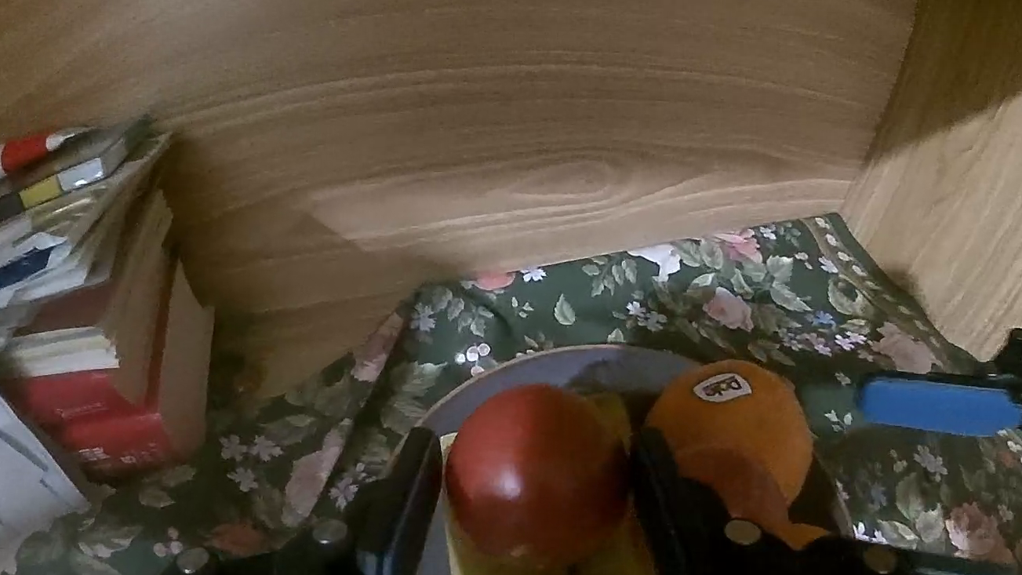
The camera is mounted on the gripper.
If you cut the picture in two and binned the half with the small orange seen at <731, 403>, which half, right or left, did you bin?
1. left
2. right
2.
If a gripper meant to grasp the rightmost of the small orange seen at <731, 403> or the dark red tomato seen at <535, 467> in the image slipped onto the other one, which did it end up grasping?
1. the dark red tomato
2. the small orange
1.
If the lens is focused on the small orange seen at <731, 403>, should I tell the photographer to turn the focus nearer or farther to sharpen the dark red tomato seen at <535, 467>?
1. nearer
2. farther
1.
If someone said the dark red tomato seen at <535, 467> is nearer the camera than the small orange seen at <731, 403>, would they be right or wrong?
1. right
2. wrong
1.
